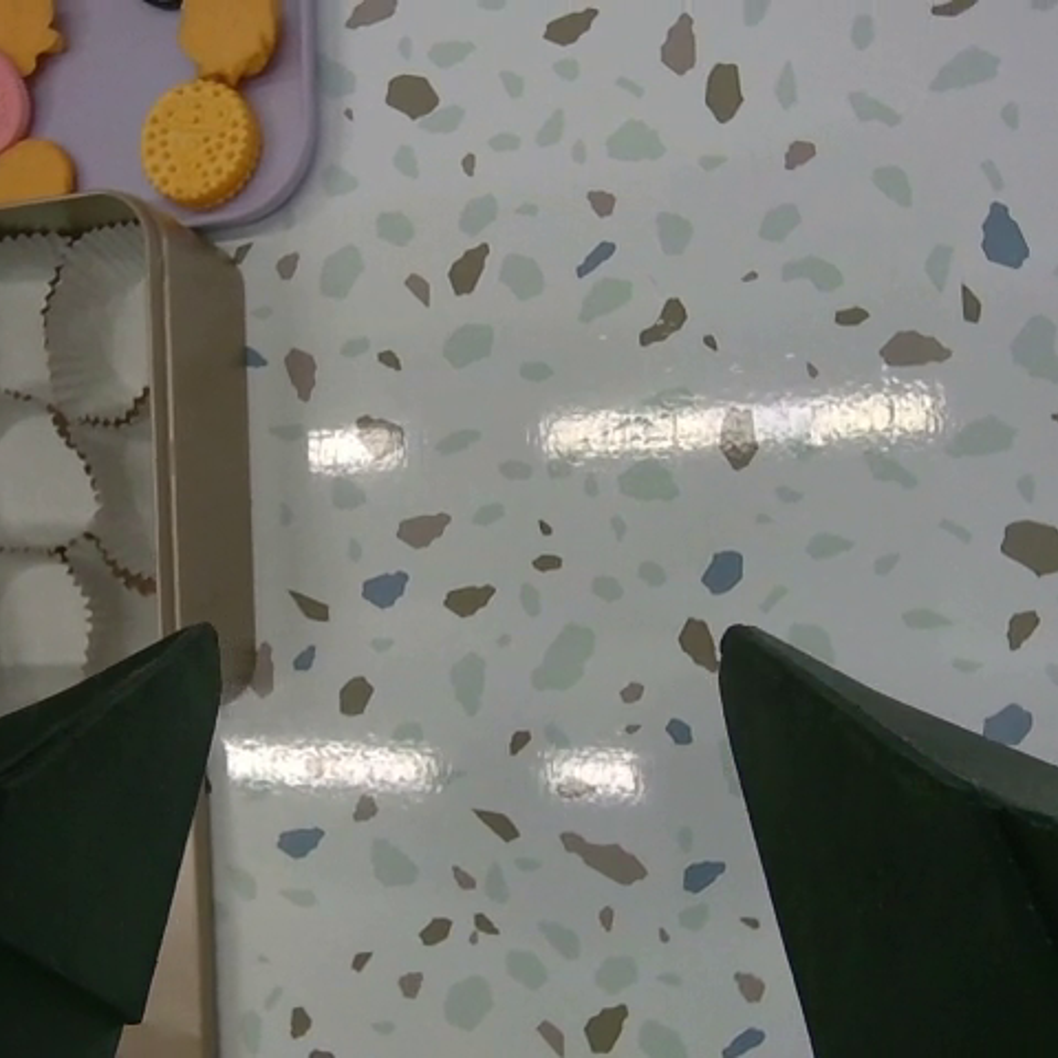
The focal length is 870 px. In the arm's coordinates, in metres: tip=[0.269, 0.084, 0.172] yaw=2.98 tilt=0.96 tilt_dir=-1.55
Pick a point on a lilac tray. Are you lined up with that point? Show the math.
Lilac tray: pixel (98, 89)
Spot straight below the gripper: (586, 619)
Error right in the picture ≈ -0.193 m
Error up in the picture ≈ 0.213 m
Picture right, in the arm's axes = (cos(yaw), sin(yaw)) = (cos(2.98), sin(2.98)) = (-0.987, 0.161)
Picture up, in the arm's axes = (-sin(yaw), cos(yaw)) = (-0.161, -0.987)
Move = error right × picture right + error up × picture up = -0.193 × (-0.987, 0.161) + 0.213 × (-0.161, -0.987) = (0.156, -0.241) m
New position = tip + move = (0.269, 0.084) + (0.156, -0.241) = (0.425, -0.157) m
Distance to move = √(0.156² + (-0.241)²) = 0.287 m
Lined up (within 0.02 m)? 0.287 ≥ 0.02, so no
